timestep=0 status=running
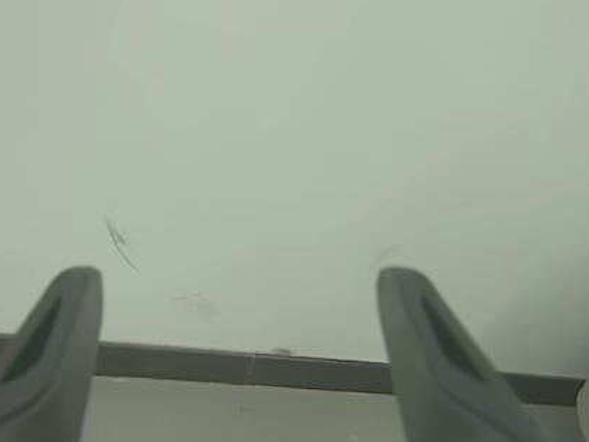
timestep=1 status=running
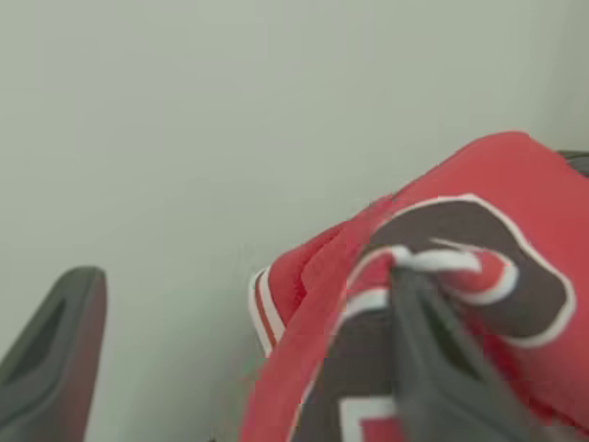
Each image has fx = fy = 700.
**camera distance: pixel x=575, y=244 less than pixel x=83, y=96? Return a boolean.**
True

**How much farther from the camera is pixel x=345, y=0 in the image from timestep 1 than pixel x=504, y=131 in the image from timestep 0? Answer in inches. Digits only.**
4.1

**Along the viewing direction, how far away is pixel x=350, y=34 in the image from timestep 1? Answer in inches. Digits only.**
29.8

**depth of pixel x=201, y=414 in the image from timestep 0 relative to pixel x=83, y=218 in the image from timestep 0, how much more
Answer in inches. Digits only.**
3.9

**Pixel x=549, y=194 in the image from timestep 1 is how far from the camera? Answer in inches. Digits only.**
5.6

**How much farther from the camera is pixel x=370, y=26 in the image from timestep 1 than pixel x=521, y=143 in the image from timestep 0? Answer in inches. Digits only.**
5.5

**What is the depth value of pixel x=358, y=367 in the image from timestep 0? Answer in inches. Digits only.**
30.7

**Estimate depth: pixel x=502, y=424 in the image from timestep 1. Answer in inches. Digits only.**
3.1

